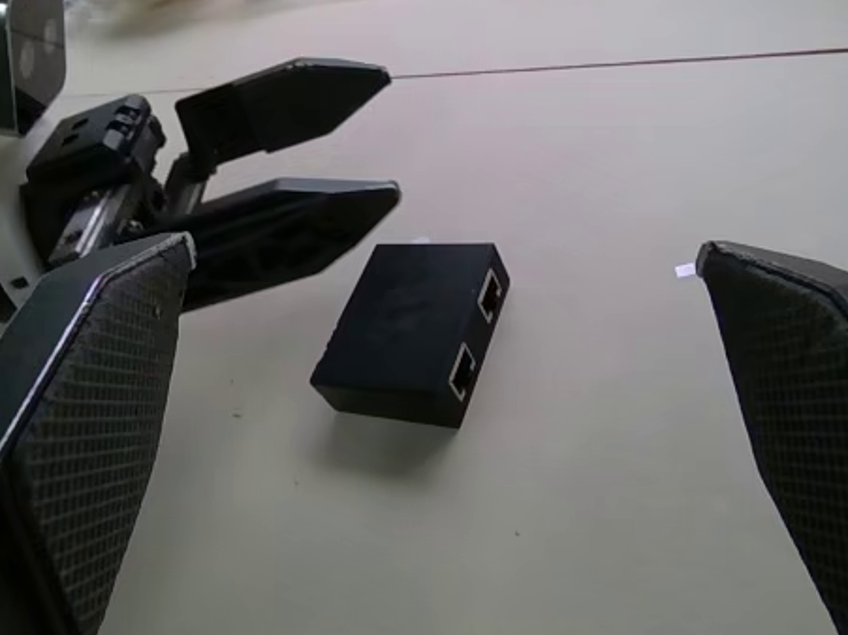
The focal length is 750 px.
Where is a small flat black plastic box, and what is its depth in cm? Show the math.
Location: (412, 329)
Edges: (380, 418), (440, 245)
Span in pixels = √((440 - 380)² + (418 - 245)²) = 183 px
Actual span ≈ 5.7 cm
Distance from the camera = focal length · actual span / span in pixels = 750 · 5.7 / 183 = 23.4 cm
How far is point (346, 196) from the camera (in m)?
0.187
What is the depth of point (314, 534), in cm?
20.2
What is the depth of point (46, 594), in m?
0.063
